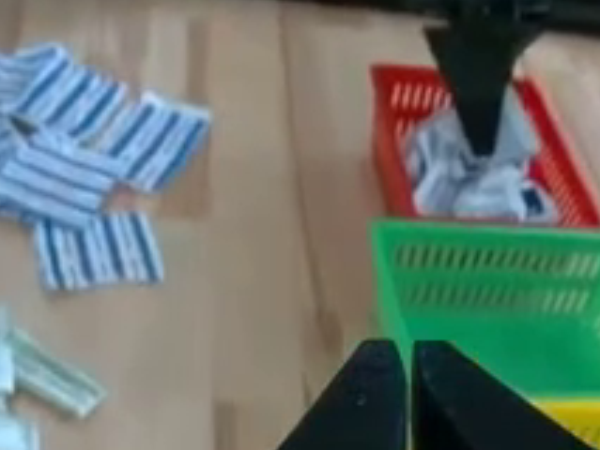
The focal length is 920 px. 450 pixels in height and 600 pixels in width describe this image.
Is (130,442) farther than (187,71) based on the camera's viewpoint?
No

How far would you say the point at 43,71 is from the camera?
60.0 centimetres

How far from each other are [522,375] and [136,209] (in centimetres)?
23.3

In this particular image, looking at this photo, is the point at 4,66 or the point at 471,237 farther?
the point at 4,66

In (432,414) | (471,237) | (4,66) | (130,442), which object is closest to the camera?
(432,414)

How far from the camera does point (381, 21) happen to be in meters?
0.754

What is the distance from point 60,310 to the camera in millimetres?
461

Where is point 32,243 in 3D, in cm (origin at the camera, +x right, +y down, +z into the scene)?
(-14.1, 1.0, 49.1)

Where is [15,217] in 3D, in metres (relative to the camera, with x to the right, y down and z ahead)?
(-0.154, -0.004, 0.504)

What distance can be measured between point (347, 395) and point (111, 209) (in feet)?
1.476

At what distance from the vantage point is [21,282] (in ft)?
1.539

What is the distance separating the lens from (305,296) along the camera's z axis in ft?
1.627

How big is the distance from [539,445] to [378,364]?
0.080ft

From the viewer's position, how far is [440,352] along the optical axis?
0.330 feet

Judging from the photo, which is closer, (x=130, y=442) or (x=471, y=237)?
(x=130, y=442)

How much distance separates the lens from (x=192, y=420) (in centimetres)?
42.3

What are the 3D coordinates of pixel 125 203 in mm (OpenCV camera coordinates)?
(-99, -12, 528)

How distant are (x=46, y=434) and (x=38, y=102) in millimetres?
244

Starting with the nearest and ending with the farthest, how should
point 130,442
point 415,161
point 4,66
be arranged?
1. point 130,442
2. point 415,161
3. point 4,66

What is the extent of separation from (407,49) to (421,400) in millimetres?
656

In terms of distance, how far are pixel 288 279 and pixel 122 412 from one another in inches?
4.89

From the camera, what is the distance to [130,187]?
0.540m

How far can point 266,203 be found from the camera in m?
0.549
